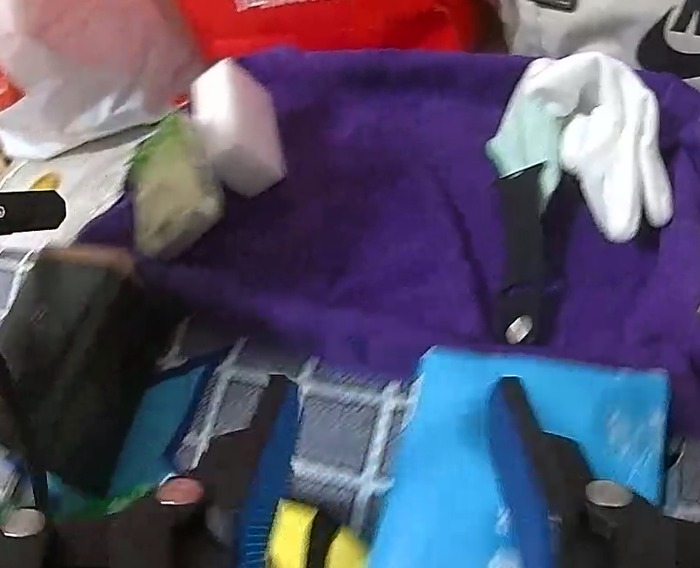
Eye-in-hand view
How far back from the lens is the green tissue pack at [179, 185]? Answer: 276 mm
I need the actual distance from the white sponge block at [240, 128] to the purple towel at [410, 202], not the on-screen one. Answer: 110 mm
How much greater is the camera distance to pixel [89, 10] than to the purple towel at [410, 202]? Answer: 60 mm
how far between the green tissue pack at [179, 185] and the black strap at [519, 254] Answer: 180 mm
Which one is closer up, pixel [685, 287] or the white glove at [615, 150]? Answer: pixel [685, 287]
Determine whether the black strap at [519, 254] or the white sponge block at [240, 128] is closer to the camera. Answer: the black strap
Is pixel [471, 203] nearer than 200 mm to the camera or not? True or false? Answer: false
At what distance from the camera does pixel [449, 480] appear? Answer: 159 mm
